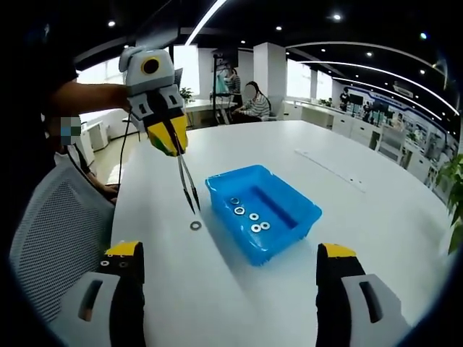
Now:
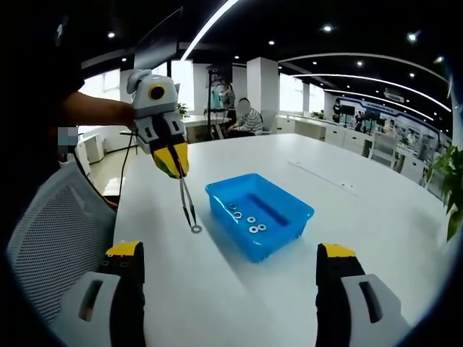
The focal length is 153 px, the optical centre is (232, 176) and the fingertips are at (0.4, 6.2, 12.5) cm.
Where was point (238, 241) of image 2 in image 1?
[239, 241]
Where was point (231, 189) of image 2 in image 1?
[234, 182]
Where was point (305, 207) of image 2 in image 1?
[313, 208]
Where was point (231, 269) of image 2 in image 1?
[231, 271]
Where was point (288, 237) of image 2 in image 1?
[292, 238]
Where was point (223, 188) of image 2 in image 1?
[225, 180]
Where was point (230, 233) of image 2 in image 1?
[231, 231]
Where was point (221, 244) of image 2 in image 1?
[220, 244]
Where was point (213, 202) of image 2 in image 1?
[213, 195]
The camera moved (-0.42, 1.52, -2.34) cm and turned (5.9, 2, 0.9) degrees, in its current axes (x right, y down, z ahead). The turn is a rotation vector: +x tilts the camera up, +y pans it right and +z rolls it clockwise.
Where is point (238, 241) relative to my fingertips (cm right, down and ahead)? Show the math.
Match in image 1: (239, 241)
Lens distortion: small
Without the rotation = (239, 241) rotated by (-5.9, -2, -0.9) degrees = (235, 260)
Shift in y = 260 − 241 = 19 px
Pixels from centre = 260 − 176 = 84 px
Depth = (focal length × move down − pixels from centre × move ahead) / shift = (153 × 1.52 − 84 × (-2.34)) / 19 = (232.56 − (-196.56)) / 19 = 429.12 / 19 = 22.6 cm
Right of the camera ≈ 0.9 cm
Down from the camera ≈ 10.3 cm
Offset = (right, down, depth) − fingertips = (0.9, 10.3, 22.6) − (0.4, 6.2, 12.5) = (0.5, 4.1, 10.1) cm
Would closing now pinch that exact spot? no
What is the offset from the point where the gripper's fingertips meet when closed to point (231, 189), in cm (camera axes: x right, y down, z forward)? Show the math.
Match in image 1: (234, 182)
Lens distortion: small
Without the rotation = (234, 182) rotated by (-5.9, -2, -0.9) degrees = (229, 198)
Shift in y = 198 − 189 = 9 px, too small to triangulate
Estimated depth ≈ 32.3 cm
Right of the camera = (x − centre x) × depth / focal length = (231 − 232) × 32.3 / 153 = -0.2 cm
Down from the camera = (y − centre y) × depth / focal length = (189 − 176) × 32.3 / 153 = 2.7 cm
Offset = (right, down, depth) − fingertips = (-0.2, 2.7, 32.3) − (0.4, 6.2, 12.5) = (-0.6, -3.5, 19.8) cm
Would closing now pinch that exact spot? no
